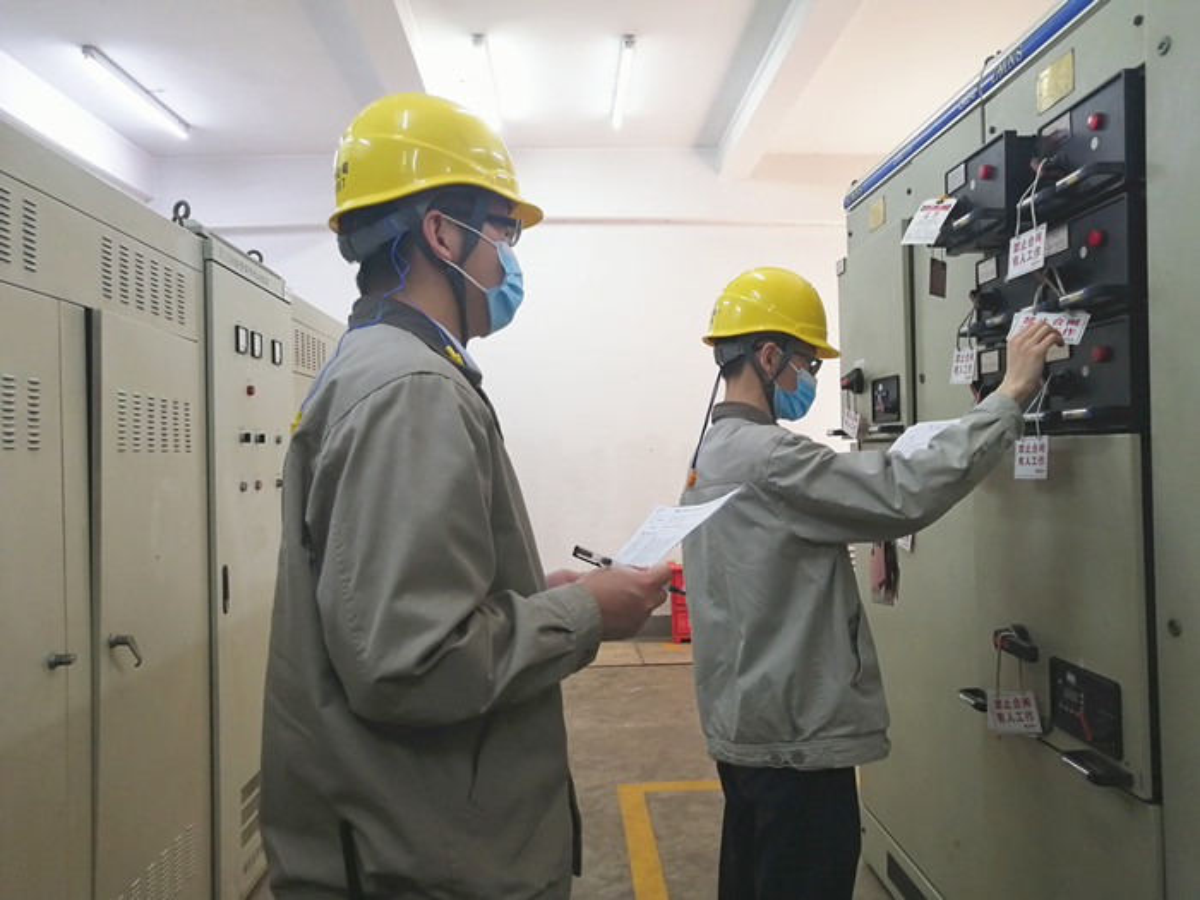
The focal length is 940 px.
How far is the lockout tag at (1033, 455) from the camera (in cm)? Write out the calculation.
Edge pixels: (1031, 435), (1031, 480)
True span ~ 8.4 cm
Span in the image = 480 - 435 = 45 px
Depth = focal length * true span / span in the image = 940 * 8.4 / 45 = 175.5 cm
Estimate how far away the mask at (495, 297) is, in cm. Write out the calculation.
Edge pixels: (449, 219), (506, 328)
True span ~ 16.7 cm
Span in the image = sqrt((506 - 449)**2 + (328 - 219)**2) = 123 px
Depth = focal length * true span / span in the image = 940 * 16.7 / 123 = 127.6 cm
